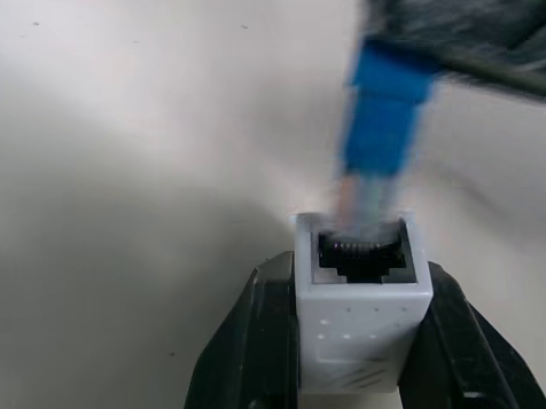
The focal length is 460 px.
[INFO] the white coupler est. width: 0.021 m.
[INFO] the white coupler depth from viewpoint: 0.071 m.
